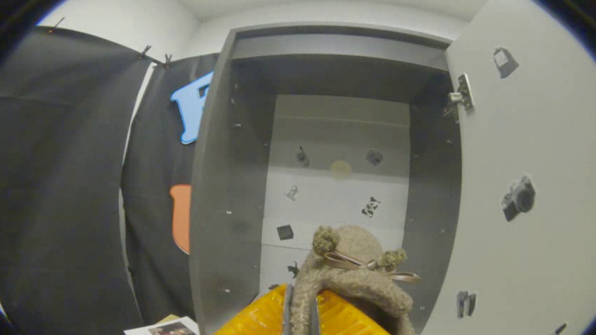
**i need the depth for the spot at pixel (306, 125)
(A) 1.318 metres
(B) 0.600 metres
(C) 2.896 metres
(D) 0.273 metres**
(B) 0.600 metres

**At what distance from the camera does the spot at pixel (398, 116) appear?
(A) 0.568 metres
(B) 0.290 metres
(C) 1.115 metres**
(A) 0.568 metres

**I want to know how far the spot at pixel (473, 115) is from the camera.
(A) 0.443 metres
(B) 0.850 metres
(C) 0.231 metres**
(C) 0.231 metres

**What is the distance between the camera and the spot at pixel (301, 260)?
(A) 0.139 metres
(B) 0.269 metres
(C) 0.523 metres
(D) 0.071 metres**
(C) 0.523 metres

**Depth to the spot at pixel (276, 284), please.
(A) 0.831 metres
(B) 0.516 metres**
(B) 0.516 metres

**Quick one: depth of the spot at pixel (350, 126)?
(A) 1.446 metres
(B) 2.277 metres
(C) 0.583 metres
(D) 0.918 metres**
(C) 0.583 metres

